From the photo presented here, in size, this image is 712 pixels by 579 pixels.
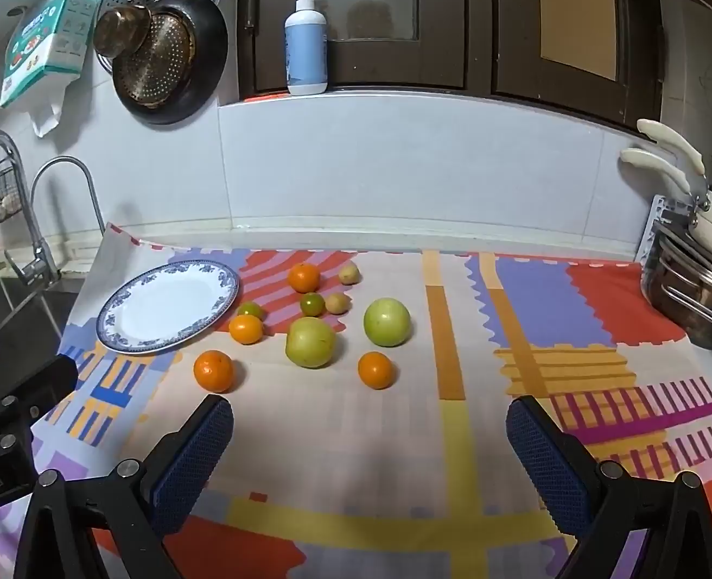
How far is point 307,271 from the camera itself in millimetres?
428

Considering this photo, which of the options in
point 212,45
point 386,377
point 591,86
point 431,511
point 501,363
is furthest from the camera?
point 591,86

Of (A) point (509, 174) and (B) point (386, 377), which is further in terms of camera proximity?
(A) point (509, 174)

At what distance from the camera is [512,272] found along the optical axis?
0.466m

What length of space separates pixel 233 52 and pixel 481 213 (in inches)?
18.90

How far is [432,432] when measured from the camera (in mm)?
256

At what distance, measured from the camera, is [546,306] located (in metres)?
0.401

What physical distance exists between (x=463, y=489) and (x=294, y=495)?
0.125 m

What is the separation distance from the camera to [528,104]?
420 millimetres

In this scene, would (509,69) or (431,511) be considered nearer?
(431,511)

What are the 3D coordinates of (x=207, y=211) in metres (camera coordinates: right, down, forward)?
(-0.256, -0.135, 0.523)

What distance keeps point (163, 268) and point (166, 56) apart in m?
0.339

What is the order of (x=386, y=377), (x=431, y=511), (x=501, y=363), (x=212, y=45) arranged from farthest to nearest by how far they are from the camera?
1. (x=212, y=45)
2. (x=501, y=363)
3. (x=386, y=377)
4. (x=431, y=511)

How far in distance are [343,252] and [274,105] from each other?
0.248m

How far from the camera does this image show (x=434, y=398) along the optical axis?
288 mm

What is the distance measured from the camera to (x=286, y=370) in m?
0.321

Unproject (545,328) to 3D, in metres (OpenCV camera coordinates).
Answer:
(0.232, 0.047, 0.362)

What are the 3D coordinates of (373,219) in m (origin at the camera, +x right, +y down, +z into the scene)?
(0.026, -0.107, 0.504)

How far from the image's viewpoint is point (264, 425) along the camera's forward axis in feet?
0.870

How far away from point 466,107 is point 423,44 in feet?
0.445

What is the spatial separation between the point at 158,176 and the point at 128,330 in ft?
0.932

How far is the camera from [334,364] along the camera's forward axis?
329 mm

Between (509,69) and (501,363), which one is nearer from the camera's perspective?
(501,363)
